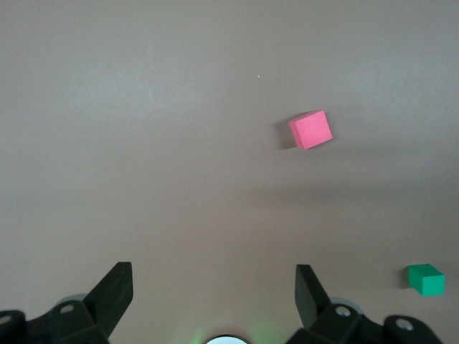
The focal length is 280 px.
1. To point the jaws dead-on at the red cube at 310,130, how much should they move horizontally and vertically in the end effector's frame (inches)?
right by 6.5 / up by 4.5
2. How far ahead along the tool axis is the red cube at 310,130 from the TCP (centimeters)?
39.0
